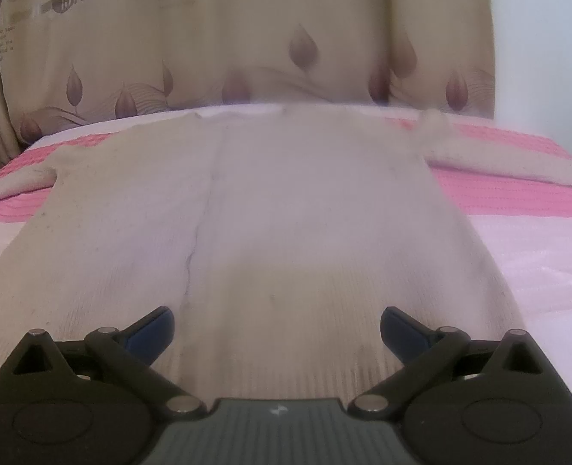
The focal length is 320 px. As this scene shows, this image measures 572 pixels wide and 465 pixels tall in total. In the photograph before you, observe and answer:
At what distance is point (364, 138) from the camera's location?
0.38 meters

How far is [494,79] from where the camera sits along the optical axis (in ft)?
1.65

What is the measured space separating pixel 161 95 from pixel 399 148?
478 millimetres

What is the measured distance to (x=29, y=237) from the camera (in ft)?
0.81

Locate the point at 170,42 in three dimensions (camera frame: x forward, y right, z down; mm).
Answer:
(494, -211, -353)

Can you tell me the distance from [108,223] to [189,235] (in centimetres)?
8.7

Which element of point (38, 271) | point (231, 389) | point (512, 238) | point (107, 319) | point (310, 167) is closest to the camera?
point (231, 389)

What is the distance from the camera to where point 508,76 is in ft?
1.63

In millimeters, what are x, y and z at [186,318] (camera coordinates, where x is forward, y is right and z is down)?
(185, -60, 52)

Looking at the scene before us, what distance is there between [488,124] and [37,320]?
72.5cm

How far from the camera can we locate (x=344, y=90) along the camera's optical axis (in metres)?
0.56

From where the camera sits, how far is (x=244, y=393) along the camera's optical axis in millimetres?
148

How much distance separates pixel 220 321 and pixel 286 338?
0.04m

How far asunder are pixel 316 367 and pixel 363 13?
0.57 meters

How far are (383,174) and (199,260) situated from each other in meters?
0.20

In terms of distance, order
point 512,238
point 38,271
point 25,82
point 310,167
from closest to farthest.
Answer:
point 38,271
point 512,238
point 310,167
point 25,82

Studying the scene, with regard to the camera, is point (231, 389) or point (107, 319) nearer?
point (231, 389)

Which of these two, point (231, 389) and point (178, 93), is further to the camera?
point (178, 93)

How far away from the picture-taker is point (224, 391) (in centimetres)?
14.9

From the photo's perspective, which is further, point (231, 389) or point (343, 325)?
point (343, 325)

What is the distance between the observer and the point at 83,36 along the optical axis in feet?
1.59

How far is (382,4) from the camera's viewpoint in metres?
0.45

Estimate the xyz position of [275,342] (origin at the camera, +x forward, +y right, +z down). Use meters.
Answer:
(0.174, -0.006, 0.061)
